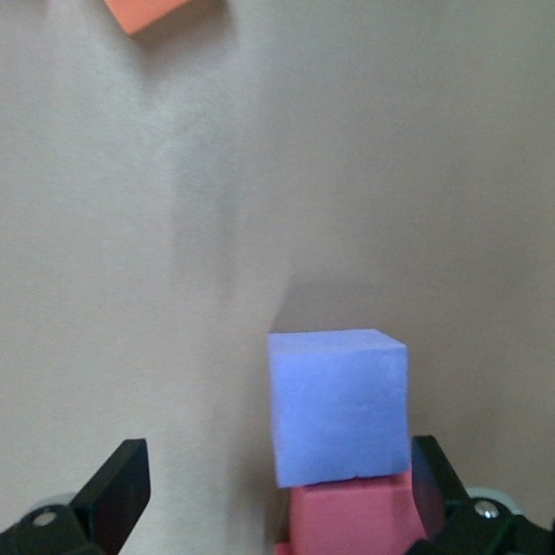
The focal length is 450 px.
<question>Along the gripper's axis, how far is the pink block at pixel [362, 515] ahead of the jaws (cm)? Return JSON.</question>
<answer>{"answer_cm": 3}</answer>
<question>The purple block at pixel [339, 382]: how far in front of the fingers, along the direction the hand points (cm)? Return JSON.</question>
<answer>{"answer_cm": 4}</answer>
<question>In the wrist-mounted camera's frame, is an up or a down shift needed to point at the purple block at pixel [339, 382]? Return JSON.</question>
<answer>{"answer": "up"}</answer>
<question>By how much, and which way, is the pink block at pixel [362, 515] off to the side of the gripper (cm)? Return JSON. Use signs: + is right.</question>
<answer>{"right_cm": 3}</answer>
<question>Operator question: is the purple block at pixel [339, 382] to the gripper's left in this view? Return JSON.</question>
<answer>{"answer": false}</answer>
